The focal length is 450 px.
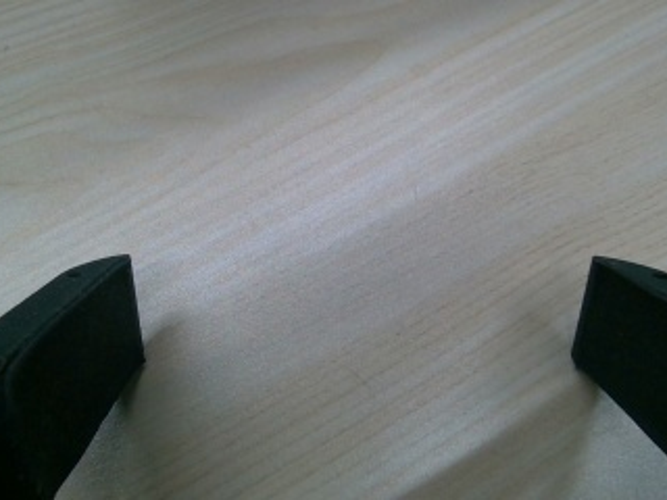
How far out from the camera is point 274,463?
0.093 metres

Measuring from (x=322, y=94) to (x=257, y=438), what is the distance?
0.312 ft

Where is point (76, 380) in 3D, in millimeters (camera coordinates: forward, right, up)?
(66, -39, -20)

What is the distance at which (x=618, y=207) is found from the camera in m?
0.120

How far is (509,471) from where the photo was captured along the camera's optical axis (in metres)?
0.094

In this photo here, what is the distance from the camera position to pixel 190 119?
0.423 ft

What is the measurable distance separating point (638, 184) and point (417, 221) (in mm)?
61

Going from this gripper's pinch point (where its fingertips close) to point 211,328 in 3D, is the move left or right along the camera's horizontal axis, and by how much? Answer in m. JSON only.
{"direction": "left", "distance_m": 0.033}

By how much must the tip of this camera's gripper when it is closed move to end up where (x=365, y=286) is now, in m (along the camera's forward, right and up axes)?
(-0.005, 0.003, -0.001)

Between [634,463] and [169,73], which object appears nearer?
[634,463]

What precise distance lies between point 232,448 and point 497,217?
0.275 ft

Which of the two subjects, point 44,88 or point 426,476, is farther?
point 44,88

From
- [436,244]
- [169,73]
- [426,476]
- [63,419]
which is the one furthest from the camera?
[169,73]

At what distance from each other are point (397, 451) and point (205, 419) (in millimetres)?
41

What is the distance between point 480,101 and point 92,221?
0.113 meters

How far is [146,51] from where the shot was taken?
0.140 m

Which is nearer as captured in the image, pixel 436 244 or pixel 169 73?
pixel 436 244

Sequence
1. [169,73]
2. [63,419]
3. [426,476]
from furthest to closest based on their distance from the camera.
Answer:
1. [169,73]
2. [426,476]
3. [63,419]

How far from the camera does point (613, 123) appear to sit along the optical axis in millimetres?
132

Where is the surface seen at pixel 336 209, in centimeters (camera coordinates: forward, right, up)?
(11.7, 0.1, 1.1)

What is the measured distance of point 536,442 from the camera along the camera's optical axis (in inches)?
3.77

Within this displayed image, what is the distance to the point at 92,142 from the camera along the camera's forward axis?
12.5 cm

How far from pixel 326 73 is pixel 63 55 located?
0.084m

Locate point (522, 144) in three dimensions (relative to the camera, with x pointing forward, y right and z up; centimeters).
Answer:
(12.8, 5.2, 2.9)

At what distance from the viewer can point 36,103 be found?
0.130m

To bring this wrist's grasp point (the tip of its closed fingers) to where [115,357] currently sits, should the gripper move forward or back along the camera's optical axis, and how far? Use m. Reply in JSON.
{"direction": "back", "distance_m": 0.037}

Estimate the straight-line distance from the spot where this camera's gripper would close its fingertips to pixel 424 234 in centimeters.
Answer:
2.1
